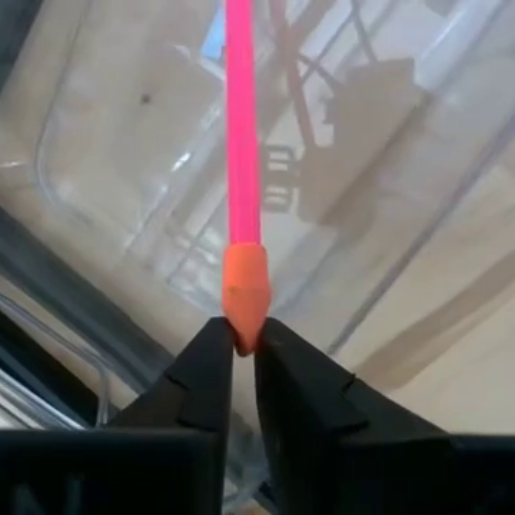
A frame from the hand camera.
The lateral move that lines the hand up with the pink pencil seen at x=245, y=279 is 0.1 cm left.
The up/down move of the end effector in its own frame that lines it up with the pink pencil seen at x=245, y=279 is 1.8 cm up.
